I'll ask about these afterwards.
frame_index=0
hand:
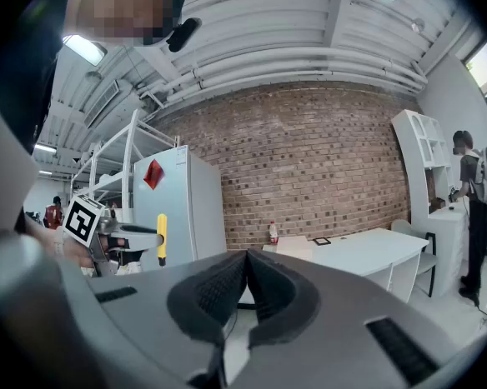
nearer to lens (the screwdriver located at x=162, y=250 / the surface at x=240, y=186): screwdriver located at x=162, y=250
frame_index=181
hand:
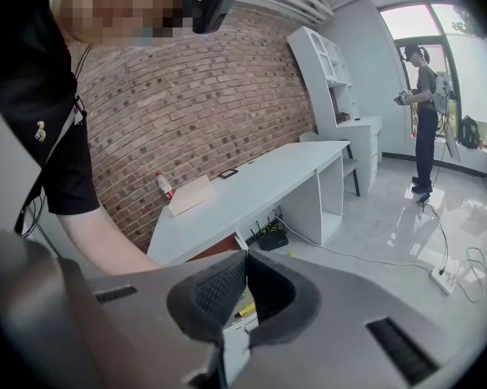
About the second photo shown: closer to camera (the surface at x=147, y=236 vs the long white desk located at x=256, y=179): long white desk located at x=256, y=179
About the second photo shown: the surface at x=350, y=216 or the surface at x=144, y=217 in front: surface at x=144, y=217
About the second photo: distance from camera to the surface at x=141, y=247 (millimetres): 815
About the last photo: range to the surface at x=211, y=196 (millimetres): 633
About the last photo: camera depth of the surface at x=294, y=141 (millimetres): 1228
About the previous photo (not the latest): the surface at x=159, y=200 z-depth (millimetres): 698
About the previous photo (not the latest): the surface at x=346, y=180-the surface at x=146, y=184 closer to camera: surface at x=146, y=184
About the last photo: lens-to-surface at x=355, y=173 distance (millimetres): 1042
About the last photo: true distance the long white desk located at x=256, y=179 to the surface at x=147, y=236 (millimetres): 923
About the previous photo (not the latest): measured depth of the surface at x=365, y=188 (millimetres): 955
